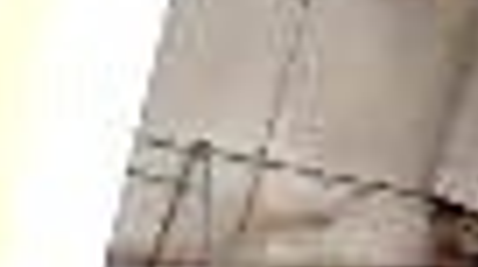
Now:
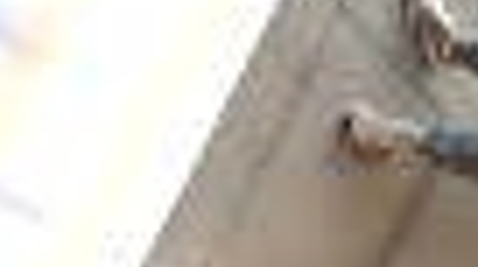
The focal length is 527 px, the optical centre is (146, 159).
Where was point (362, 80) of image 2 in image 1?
out of view
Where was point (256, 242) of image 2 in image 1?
[318, 89]
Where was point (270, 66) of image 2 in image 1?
out of view
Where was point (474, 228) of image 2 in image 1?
out of view
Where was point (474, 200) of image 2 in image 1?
out of view
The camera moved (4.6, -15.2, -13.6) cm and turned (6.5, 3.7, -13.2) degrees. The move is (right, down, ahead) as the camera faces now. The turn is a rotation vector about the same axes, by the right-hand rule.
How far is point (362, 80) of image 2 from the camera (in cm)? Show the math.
Same point in image 1: out of view, so can't triangulate
Depth ≈ 132.5 cm
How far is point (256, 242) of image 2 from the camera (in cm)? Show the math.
Same point in image 1: (318, 89)
Lens distortion: too large to triangulate
Depth ≈ 131.2 cm
